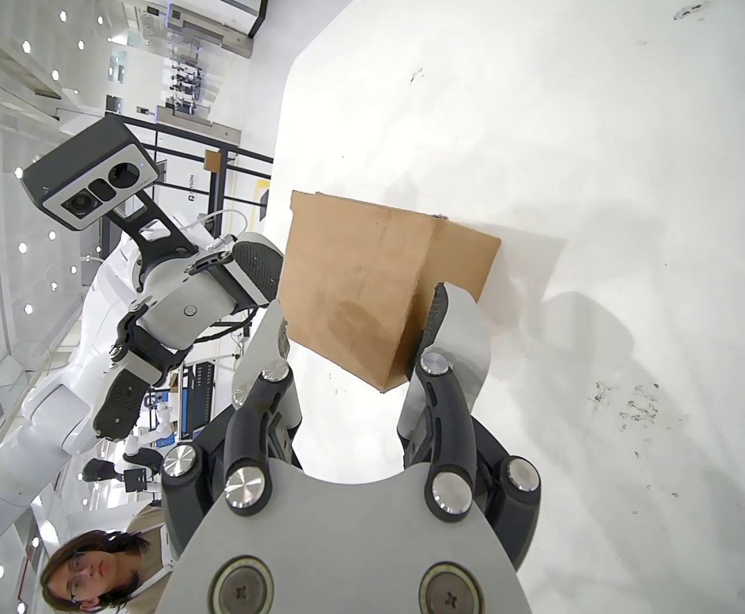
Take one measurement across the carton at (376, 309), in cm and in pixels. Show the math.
Physical span ≈ 8.0 cm
Opposite edges: (362, 380), (398, 209)
Span in pixels = √((398 - 362)² + (380 - 209)²) = 175 px
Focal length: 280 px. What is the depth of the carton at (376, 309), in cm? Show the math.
Distance from the camera = focal length × physical span / span in pixels = 280 × 8.0 / 175 = 12.8 cm
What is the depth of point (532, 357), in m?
0.143
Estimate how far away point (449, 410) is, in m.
0.070
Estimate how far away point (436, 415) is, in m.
0.069
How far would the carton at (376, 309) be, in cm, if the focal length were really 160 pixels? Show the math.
Distance from the camera = focal length × physical span / span in pixels = 160 × 8.0 / 175 = 7.3 cm
